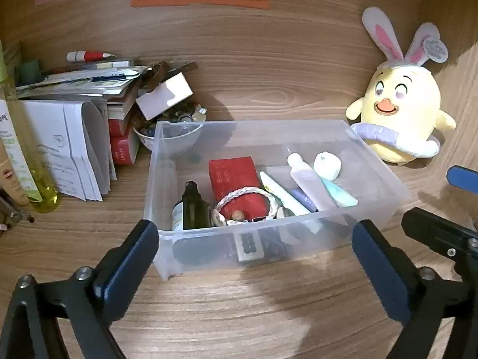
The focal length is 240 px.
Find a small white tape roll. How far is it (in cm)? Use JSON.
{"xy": [327, 165], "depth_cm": 32.3}
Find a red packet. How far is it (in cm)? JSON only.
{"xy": [235, 174], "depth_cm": 28.4}
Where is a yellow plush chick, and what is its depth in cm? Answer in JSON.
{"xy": [399, 106], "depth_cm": 32.4}
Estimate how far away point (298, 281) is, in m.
0.209
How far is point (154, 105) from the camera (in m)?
0.290
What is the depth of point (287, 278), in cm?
21.1
